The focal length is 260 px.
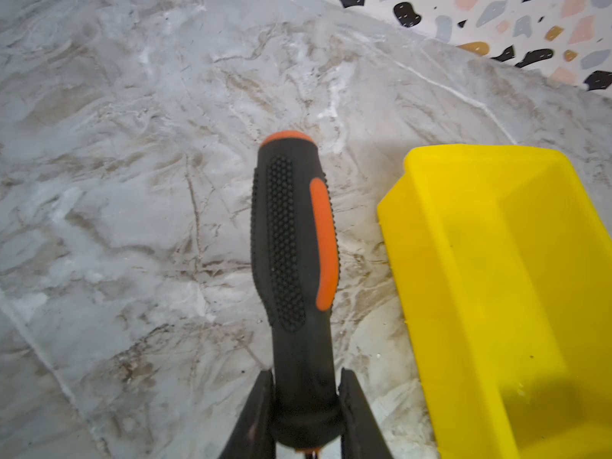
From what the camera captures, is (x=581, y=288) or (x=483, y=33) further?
(x=483, y=33)

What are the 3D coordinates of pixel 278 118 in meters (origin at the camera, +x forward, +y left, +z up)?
(0.282, 0.029, 0.111)

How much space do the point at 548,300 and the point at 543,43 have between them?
17.16 inches

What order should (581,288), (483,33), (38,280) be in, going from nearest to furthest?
(38,280) < (581,288) < (483,33)

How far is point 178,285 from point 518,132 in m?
0.469

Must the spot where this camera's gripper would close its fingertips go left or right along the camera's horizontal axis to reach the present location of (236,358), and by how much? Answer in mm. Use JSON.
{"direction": "left", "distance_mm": 53}

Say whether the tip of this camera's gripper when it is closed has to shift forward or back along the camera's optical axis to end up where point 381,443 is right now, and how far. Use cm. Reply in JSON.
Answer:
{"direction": "back", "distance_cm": 3.3}

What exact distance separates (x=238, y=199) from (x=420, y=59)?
1.118 feet

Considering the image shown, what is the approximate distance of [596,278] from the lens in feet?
0.707

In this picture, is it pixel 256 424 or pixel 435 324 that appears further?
pixel 435 324

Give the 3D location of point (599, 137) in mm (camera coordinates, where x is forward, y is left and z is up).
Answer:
(412, -472, 139)

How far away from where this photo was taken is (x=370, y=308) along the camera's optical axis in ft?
0.740

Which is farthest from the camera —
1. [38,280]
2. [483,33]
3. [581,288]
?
[483,33]

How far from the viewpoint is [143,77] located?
0.264 meters

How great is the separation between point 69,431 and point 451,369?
0.248 m

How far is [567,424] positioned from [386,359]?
182 millimetres

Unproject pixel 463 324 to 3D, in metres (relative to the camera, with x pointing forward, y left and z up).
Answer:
(0.157, -0.098, -0.055)

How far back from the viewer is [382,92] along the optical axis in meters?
0.335

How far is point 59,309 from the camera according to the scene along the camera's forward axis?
179 millimetres

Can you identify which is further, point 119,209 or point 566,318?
point 566,318

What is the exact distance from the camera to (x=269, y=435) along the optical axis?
74mm

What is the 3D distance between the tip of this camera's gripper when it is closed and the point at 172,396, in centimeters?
13.3

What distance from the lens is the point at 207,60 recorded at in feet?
0.952

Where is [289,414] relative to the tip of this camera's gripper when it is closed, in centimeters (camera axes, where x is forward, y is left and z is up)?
(-1.6, 0.6, 0.2)

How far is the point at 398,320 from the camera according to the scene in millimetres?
227

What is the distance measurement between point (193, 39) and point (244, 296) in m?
0.275

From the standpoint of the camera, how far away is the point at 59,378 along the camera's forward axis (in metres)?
0.165
